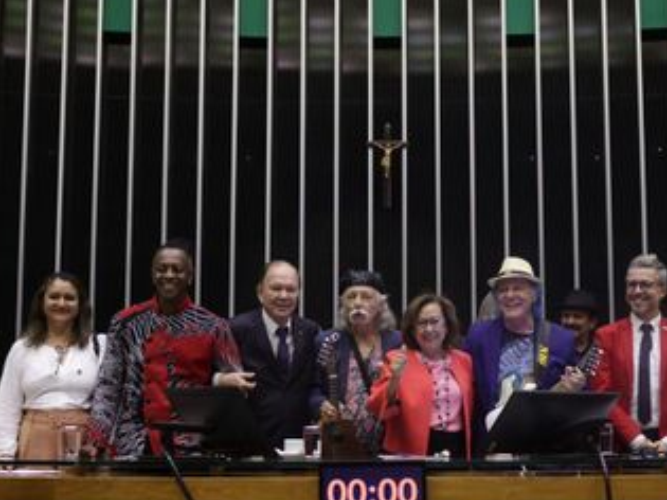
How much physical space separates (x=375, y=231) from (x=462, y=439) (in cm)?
412

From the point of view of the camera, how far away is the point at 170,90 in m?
8.38

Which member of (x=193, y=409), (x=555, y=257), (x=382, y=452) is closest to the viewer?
(x=193, y=409)

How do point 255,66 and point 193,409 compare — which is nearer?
point 193,409

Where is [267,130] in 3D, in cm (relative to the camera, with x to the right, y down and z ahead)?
(-44, -81, 836)

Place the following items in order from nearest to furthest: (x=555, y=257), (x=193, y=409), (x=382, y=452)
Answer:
(x=193, y=409) → (x=382, y=452) → (x=555, y=257)

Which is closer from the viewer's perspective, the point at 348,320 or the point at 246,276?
the point at 348,320

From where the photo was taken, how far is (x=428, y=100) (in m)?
8.38

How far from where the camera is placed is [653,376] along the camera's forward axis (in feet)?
14.5

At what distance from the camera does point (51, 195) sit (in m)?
8.19

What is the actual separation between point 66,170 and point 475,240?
8.98 ft

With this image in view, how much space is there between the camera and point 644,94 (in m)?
8.24

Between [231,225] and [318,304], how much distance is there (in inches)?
30.6

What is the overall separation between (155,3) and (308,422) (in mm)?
4719

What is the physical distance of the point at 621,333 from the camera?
4524 mm

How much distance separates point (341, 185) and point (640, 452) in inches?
186

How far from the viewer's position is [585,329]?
4787mm

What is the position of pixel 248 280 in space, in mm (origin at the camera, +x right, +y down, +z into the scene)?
(-561, 205, 8238)

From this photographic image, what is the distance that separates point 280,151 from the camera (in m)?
8.36

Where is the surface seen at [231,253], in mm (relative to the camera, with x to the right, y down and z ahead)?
(-670, 22, 8211)

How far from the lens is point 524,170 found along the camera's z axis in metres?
8.24

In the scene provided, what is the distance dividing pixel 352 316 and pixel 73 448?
1.05m

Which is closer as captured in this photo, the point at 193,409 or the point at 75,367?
the point at 193,409
